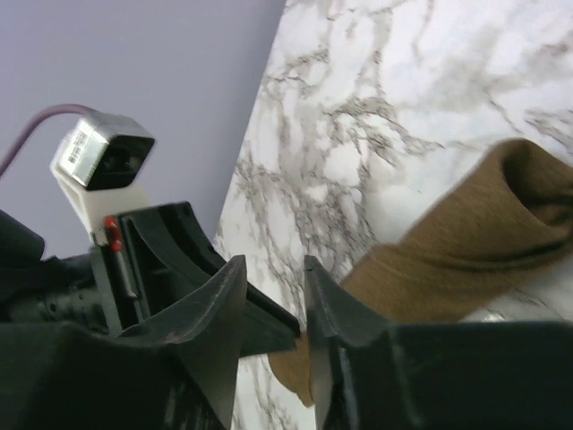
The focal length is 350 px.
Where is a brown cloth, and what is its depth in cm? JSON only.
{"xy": [500, 230], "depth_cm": 14.3}
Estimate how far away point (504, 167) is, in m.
0.159
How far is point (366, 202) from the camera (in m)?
0.284
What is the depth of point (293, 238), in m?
0.379
